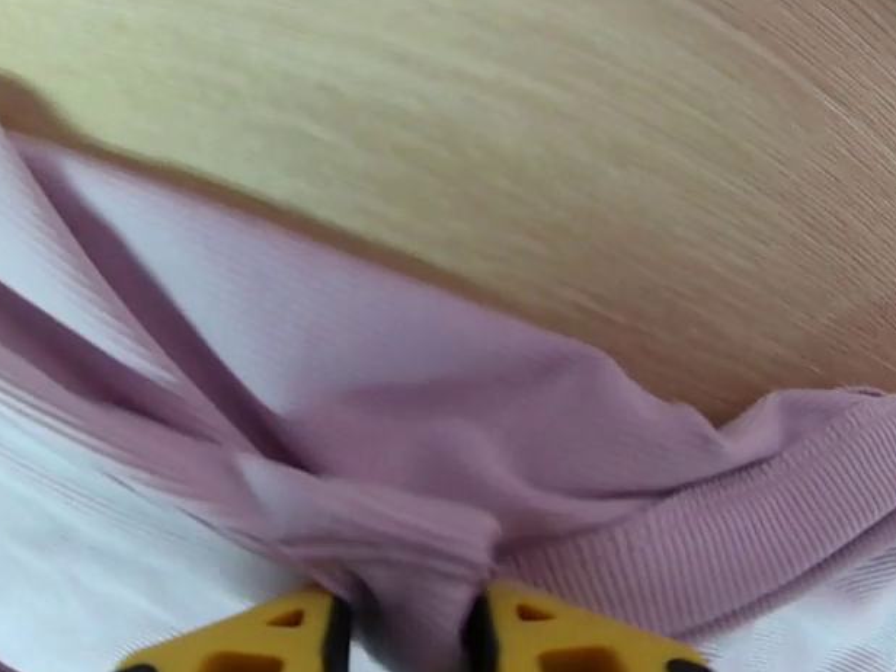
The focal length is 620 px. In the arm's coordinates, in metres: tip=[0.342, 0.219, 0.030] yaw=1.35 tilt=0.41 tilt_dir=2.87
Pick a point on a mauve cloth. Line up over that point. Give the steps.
Mauve cloth: pixel (310, 341)
Where the gripper would land: (417, 609)
Gap right in the image ~ -0.017 m
Gap up in the image ~ 0.042 m
Image right, in the arm's axes = (cos(yaw), sin(yaw)) = (cos(1.35), sin(1.35)) = (0.219, 0.976)
Image up, in the arm's axes = (-sin(yaw), cos(yaw)) = (-0.976, 0.219)
Move = gap right * image right + gap up * image up = -0.017 * (0.219, 0.976) + 0.042 * (-0.976, 0.219) = (-0.045, -0.007) m
New position = tip + move = (0.342, 0.219) + (-0.045, -0.007) = (0.297, 0.212) m
Distance to move = sqrt((-0.045)**2 + (-0.007)**2) = 0.046 m
Lined up before the move (within 0.02 m)? 0.046 >= 0.02, so no
